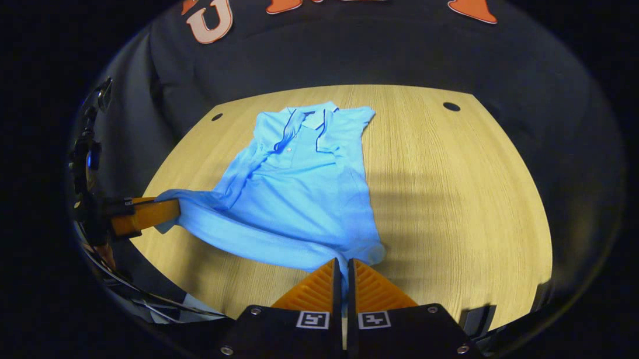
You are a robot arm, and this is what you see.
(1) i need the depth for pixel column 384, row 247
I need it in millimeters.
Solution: 209 mm.
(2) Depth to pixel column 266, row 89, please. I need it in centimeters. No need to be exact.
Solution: 63 cm.
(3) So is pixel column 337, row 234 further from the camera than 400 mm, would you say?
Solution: No.
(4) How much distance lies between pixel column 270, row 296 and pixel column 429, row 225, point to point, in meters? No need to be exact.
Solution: 0.24 m.
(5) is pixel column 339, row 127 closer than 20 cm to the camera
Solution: No.
